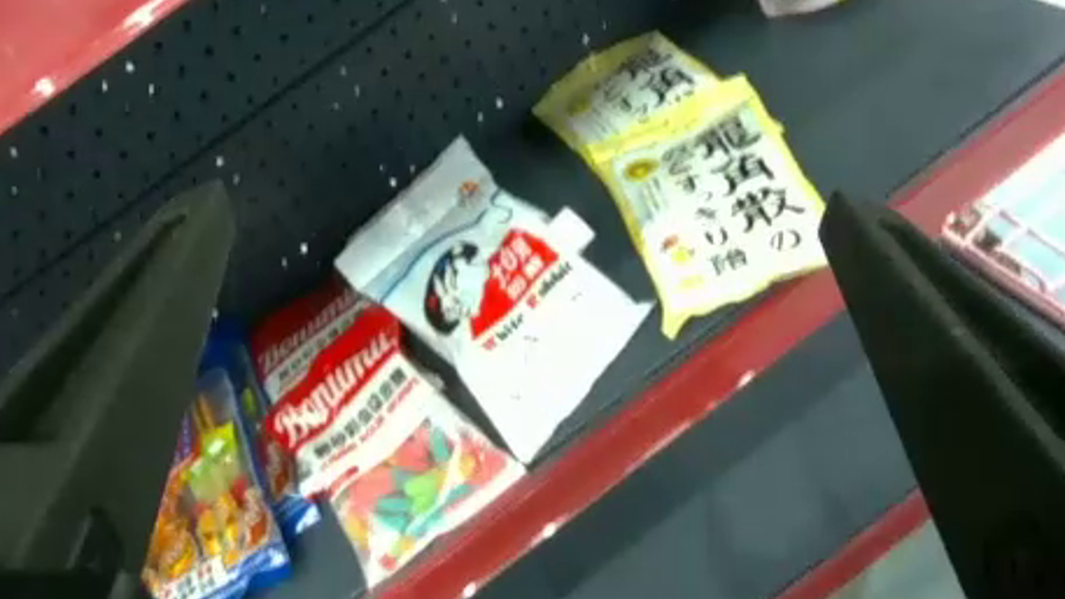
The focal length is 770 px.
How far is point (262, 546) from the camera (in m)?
0.526
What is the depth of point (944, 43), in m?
0.581
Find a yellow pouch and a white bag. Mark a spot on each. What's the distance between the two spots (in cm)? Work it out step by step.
Yellow pouch: pixel (695, 175), depth ≈ 56.7 cm
White bag: pixel (502, 290), depth ≈ 55.7 cm
Offset across the image ≈ 16.5 cm
Depth offset = 56.7 - 55.7 = 1.0 cm
Total distance = sqrt(offset across the image^2 + depth offset^2) = sqrt(16.5^2 + 1.0^2) = 16.5 cm
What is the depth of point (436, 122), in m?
0.677
